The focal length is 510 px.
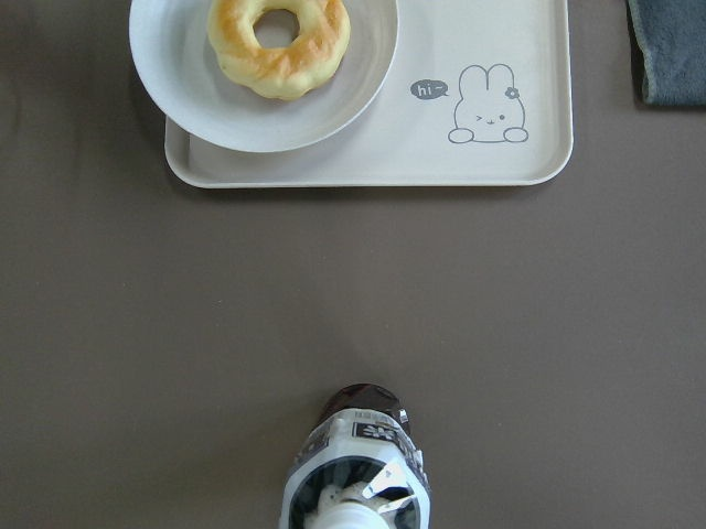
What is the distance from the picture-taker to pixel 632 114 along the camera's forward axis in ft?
1.26

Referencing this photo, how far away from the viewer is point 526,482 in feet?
1.19

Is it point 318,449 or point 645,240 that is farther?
point 645,240

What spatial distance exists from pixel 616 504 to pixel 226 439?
283 mm

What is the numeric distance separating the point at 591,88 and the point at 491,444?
0.28m

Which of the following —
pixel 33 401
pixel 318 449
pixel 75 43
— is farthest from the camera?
pixel 75 43

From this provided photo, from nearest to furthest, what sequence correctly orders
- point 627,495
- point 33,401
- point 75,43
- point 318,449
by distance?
point 318,449, point 627,495, point 33,401, point 75,43

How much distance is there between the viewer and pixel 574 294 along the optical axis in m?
0.38

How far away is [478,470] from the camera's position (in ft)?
1.20

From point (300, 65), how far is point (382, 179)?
0.333 feet

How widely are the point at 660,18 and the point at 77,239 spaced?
0.48m

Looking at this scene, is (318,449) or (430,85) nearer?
(318,449)

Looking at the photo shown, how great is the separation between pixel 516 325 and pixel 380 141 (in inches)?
6.80

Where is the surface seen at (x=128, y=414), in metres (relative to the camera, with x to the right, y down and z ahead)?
(-0.171, 0.115, 0.386)

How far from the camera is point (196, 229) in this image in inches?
15.64

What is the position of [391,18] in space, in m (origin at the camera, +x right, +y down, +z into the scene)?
(0.028, -0.185, 0.384)

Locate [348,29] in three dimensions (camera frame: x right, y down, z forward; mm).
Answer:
(-5, -174, 380)

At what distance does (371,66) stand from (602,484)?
13.78 inches

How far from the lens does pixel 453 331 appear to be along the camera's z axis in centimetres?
37.7

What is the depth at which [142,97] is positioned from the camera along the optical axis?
0.41 meters

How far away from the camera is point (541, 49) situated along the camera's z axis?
1.289 ft

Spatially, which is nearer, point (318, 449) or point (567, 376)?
point (318, 449)

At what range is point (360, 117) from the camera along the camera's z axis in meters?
0.40
